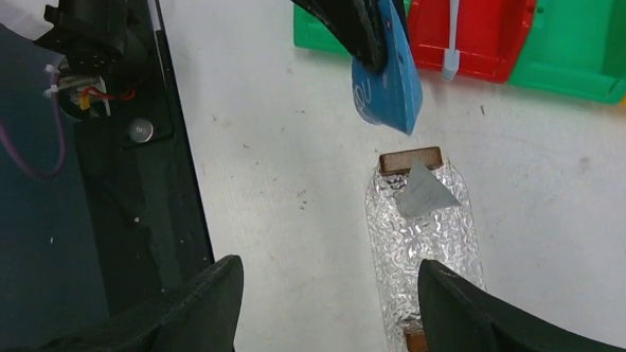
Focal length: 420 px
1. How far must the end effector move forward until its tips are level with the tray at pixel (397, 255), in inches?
Around 7.4 inches to go.
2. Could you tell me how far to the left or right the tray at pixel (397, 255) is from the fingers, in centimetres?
7.2 centimetres right to line up with the tray at pixel (397, 255).
